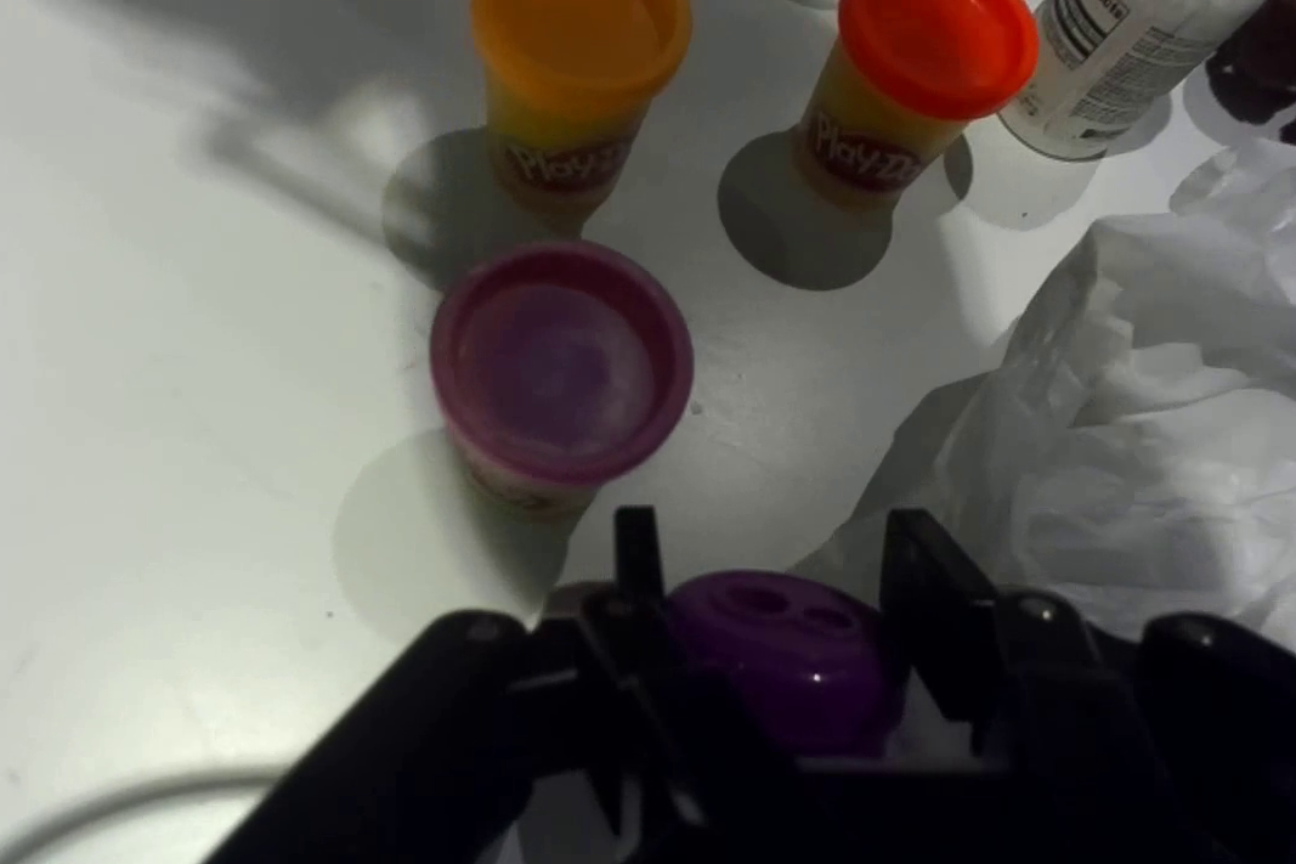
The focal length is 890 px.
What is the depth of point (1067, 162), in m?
0.281
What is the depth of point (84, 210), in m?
0.223
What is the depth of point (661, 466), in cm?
22.2
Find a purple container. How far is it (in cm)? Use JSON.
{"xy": [558, 331], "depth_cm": 17.4}
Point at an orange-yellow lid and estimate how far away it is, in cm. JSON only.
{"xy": [941, 51], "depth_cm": 22.1}
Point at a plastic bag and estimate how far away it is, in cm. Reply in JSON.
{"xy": [1147, 470], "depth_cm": 23.6}
